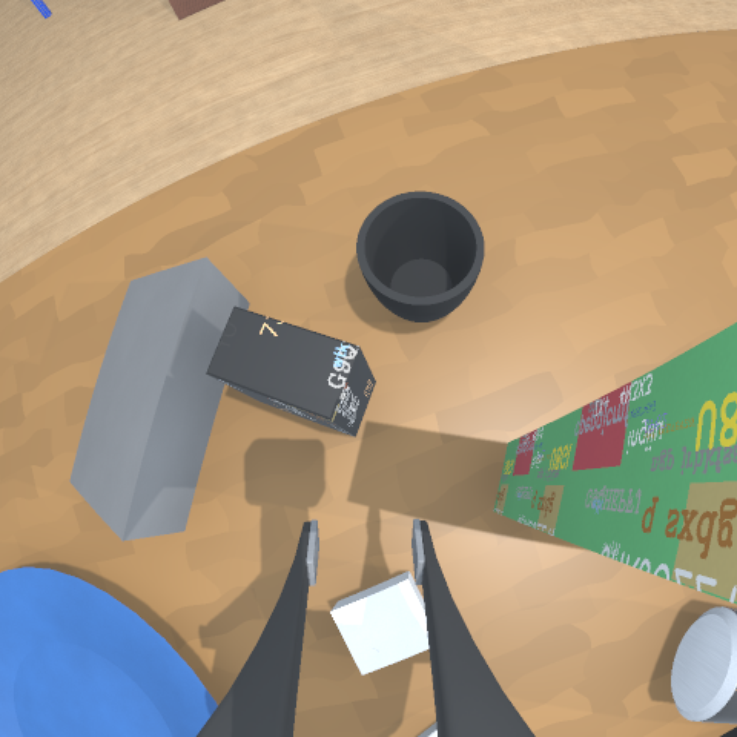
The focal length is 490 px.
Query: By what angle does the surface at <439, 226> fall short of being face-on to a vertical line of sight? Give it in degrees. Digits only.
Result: 82
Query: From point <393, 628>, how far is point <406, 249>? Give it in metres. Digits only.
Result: 0.168
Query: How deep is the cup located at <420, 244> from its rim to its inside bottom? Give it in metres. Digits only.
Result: 0.044
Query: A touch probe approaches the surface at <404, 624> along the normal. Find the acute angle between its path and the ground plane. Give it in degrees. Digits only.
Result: 90
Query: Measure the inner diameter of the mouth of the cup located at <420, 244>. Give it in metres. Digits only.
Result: 0.044
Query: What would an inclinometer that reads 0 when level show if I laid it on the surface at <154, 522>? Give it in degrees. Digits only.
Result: 90
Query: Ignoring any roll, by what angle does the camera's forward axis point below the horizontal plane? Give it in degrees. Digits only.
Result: 76
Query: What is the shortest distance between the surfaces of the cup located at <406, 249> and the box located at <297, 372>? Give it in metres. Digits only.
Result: 0.025
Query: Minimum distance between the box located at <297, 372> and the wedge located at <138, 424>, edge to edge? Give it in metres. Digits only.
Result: 0.020
